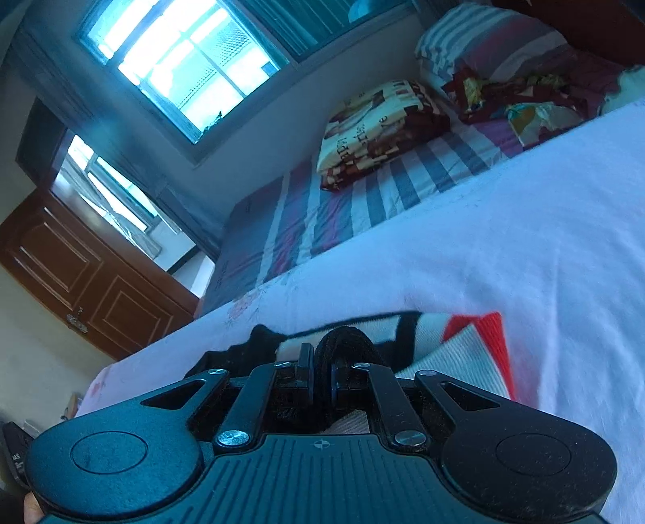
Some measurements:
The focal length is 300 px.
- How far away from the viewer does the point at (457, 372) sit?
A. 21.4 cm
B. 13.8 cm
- B
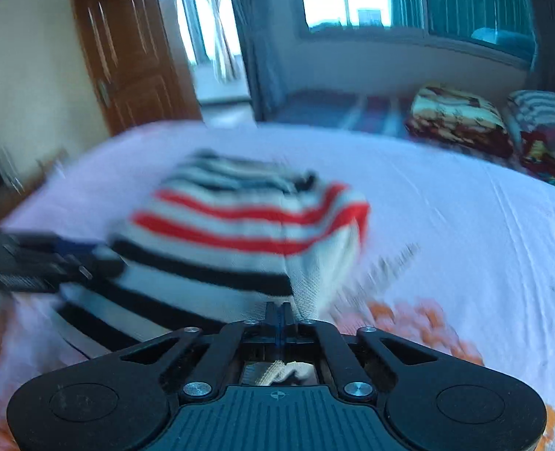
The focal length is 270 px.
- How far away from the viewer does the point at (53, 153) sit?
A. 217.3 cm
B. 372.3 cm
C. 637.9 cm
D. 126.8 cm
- D
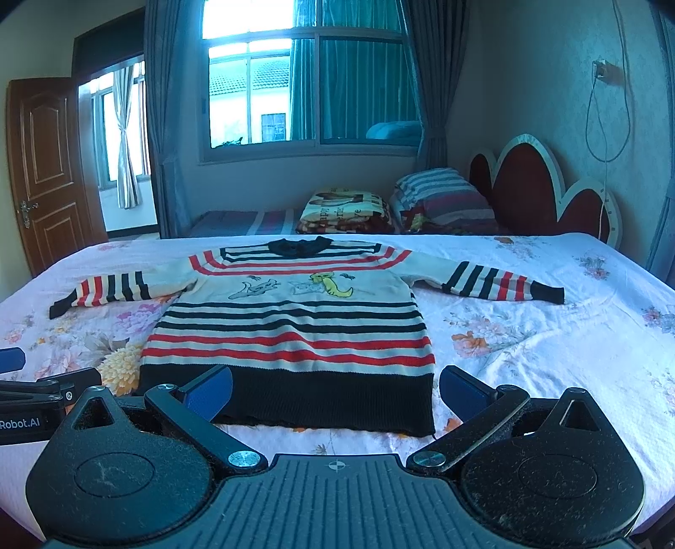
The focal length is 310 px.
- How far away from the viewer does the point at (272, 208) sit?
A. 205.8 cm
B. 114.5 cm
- A
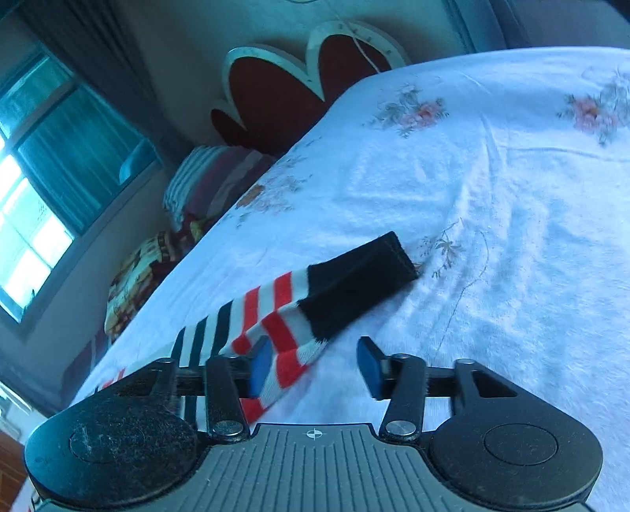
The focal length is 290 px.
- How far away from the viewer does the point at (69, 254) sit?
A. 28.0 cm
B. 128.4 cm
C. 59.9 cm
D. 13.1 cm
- B
